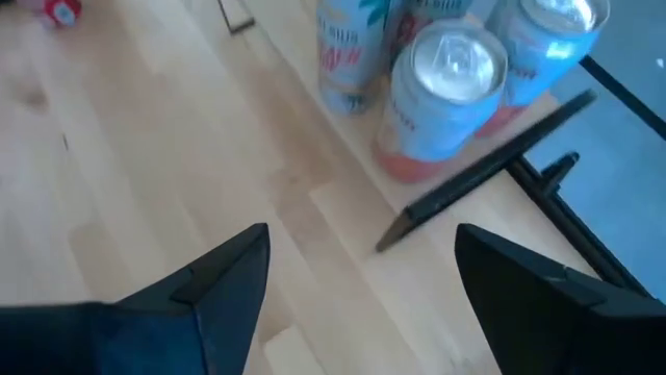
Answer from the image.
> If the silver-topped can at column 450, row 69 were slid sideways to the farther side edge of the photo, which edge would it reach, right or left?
Left.
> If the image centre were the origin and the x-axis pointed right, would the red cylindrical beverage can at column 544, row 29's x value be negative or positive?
Positive.
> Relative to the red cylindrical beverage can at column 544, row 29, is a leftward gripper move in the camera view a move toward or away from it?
Away from.
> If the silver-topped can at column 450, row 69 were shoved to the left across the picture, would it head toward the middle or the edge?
The middle.
